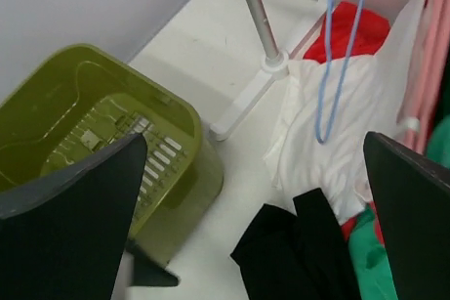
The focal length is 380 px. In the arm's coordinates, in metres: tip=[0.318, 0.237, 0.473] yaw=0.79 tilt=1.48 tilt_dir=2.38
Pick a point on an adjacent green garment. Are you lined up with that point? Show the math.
Adjacent green garment: pixel (369, 257)
Spot straight below the gripper: (337, 288)
Error right in the picture ~ 0.044 m
Error up in the picture ~ 0.034 m
Picture right, in the arm's axes = (cos(yaw), sin(yaw)) = (cos(0.79), sin(0.79)) = (0.704, 0.710)
Picture up, in the arm's axes = (-sin(yaw), cos(yaw)) = (-0.710, 0.704)
Move = error right * picture right + error up * picture up = 0.044 * (0.704, 0.710) + 0.034 * (-0.710, 0.704) = (0.007, 0.055) m
New position = tip + move = (0.318, 0.237) + (0.007, 0.055) = (0.325, 0.292) m
Distance to move = sqrt(0.007**2 + 0.055**2) = 0.055 m
Lined up (within 0.02 m)? 0.055 >= 0.02, so no
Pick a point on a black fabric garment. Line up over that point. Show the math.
Black fabric garment: pixel (293, 260)
Spot straight below the gripper: (337, 288)
Error right in the picture ~ -0.055 m
Error up in the picture ~ 0.037 m
Picture right, in the arm's axes = (cos(yaw), sin(yaw)) = (cos(0.79), sin(0.79)) = (0.704, 0.710)
Picture up, in the arm's axes = (-sin(yaw), cos(yaw)) = (-0.710, 0.704)
Move = error right * picture right + error up * picture up = -0.055 * (0.704, 0.710) + 0.037 * (-0.710, 0.704) = (-0.065, -0.013) m
New position = tip + move = (0.318, 0.237) + (-0.065, -0.013) = (0.253, 0.224) m
Distance to move = sqrt((-0.065)**2 + (-0.013)**2) = 0.066 m
Lined up before moving (within 0.02 m)? 0.066 >= 0.02, so no
